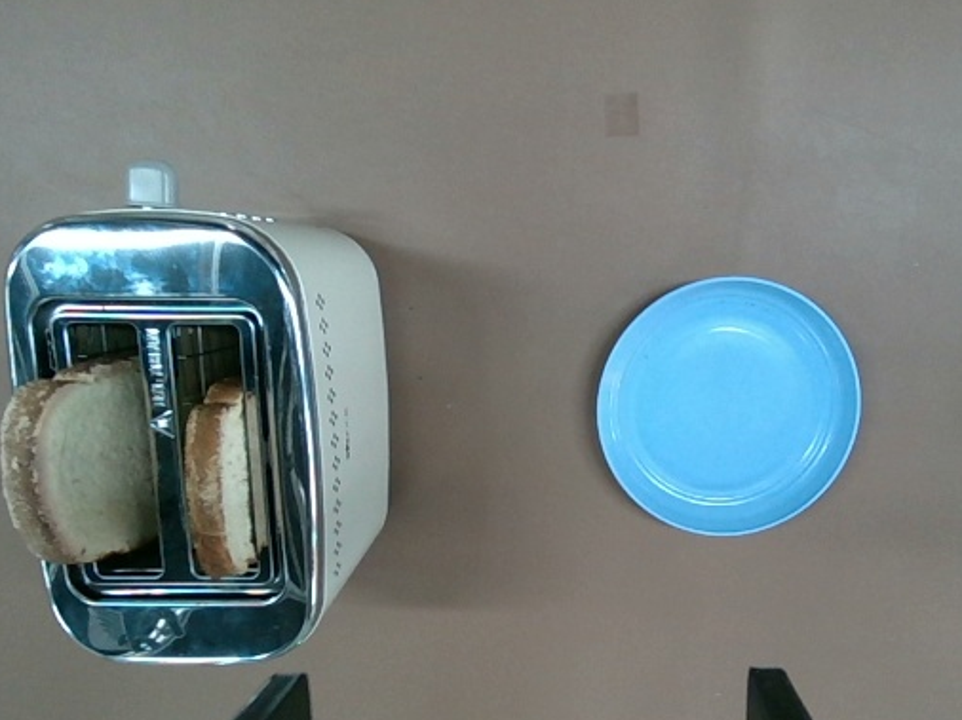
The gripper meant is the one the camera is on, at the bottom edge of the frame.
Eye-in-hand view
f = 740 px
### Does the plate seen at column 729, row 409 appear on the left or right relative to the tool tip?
Right.

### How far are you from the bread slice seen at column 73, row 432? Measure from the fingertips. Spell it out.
Twelve inches.

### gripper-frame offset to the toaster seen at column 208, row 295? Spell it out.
Seven inches left; four inches up; eight inches forward.

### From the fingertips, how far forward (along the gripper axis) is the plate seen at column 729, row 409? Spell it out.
Sixteen inches.

